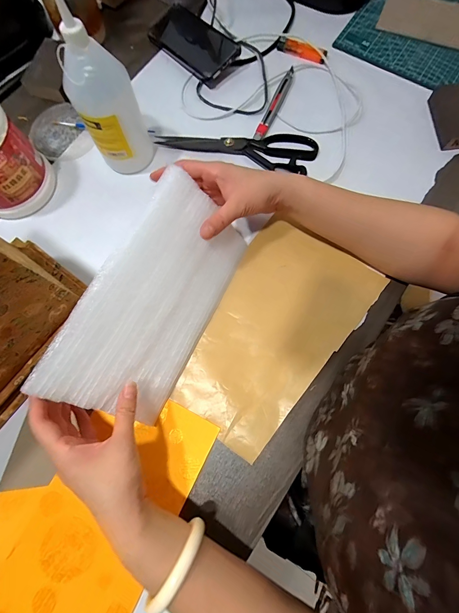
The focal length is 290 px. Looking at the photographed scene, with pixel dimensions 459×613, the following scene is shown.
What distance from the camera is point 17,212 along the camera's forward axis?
43.4 cm

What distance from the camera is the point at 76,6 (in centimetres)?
45.5

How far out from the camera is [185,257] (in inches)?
13.45

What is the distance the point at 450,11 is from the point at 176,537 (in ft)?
2.873

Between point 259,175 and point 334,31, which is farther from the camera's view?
point 334,31

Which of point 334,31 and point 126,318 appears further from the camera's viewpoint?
point 334,31

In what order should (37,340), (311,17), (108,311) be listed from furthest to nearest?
(311,17) → (37,340) → (108,311)

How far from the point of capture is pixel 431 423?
0.196 m

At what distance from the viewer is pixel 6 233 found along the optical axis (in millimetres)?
424

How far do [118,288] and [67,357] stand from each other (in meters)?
0.080

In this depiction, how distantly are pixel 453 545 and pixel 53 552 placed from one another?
0.384 meters

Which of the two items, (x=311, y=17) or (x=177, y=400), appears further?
(x=311, y=17)

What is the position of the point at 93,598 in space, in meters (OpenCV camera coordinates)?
(-0.143, 0.307, 0.310)

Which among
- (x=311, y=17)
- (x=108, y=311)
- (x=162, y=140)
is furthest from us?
(x=311, y=17)

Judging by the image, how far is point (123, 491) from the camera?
26.2 centimetres

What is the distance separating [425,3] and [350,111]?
257 mm

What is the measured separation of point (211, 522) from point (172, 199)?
14.34 inches

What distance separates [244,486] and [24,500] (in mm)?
254

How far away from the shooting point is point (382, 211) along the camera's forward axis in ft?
1.156

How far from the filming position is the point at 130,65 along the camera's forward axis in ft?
1.720

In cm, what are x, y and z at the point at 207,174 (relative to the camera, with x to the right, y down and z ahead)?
(-2.6, -15.6, 34.9)

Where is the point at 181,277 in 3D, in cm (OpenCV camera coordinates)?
(-5.6, -3.4, 34.2)

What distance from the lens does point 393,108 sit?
463 millimetres
